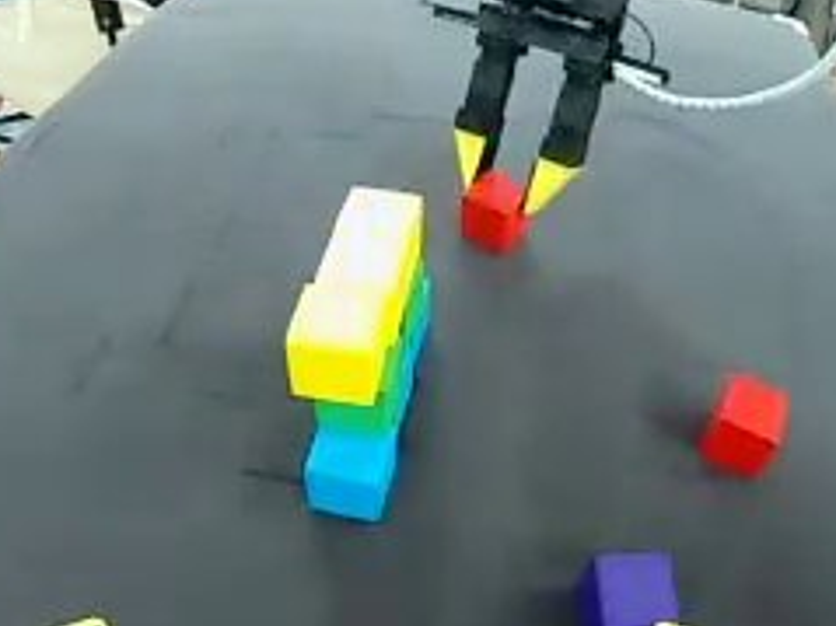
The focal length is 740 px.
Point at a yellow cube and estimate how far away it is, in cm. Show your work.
Location: (337, 347)
Edge pixels: (331, 401), (342, 286)
Span in the image = √((342 - 331)² + (401 - 286)²) = 116 px
Real span ≈ 4.1 cm
Depth = focal length × real span / span in the image = 740 × 4.1 / 116 = 26.2 cm
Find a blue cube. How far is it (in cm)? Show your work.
Location: (355, 463)
Edge pixels: (305, 472), (392, 478)
Span in the image = √((392 - 305)² + (478 - 472)²) = 87 px
Real span ≈ 3.4 cm
Depth = focal length × real span / span in the image = 740 × 3.4 / 87 = 28.9 cm
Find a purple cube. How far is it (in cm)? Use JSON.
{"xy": [627, 592], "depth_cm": 24.8}
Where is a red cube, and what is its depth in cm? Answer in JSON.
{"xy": [743, 435], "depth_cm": 29.7}
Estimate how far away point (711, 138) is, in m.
0.51
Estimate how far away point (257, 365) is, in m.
0.36
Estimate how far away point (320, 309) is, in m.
0.26
